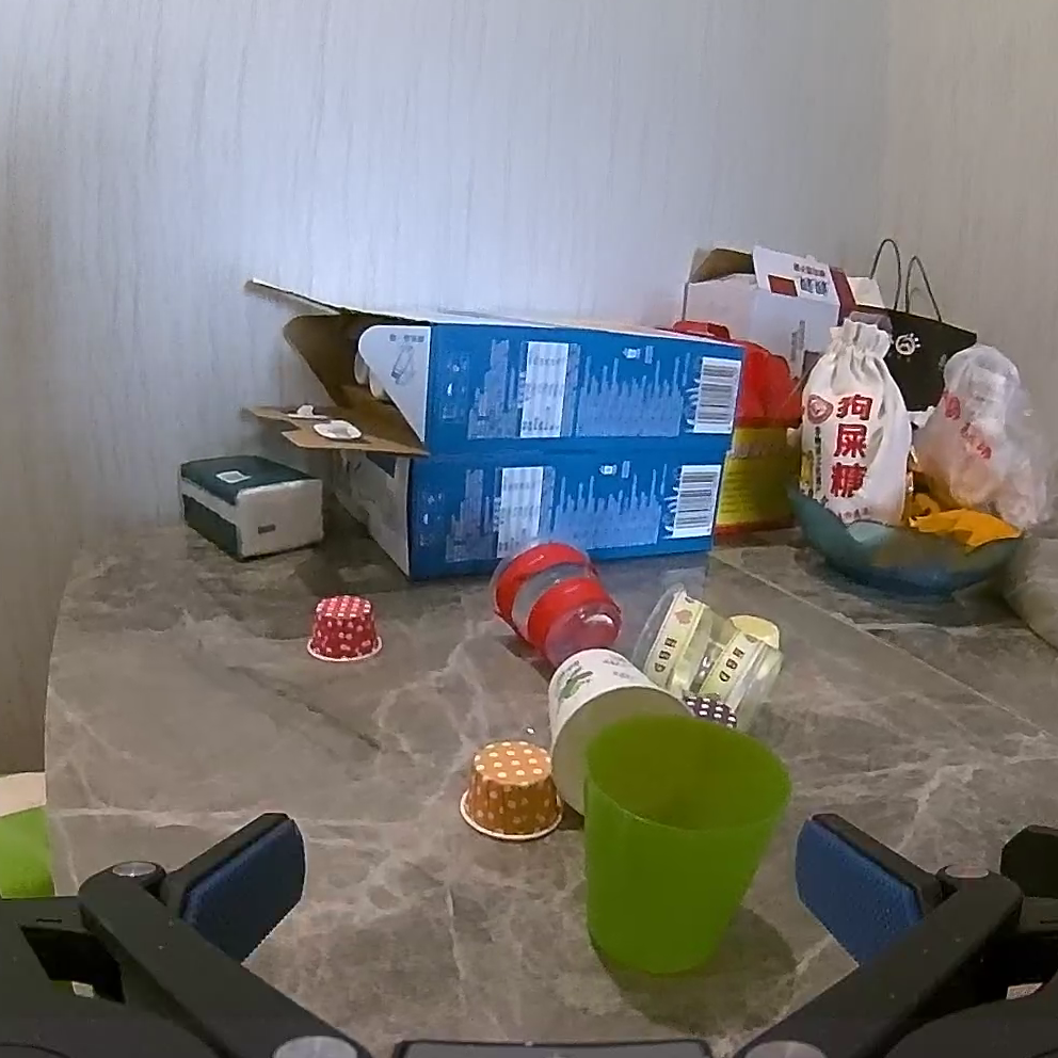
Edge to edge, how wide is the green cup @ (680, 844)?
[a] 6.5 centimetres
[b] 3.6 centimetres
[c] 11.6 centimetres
a
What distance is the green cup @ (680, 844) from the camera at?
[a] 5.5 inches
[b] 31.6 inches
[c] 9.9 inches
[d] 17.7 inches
c
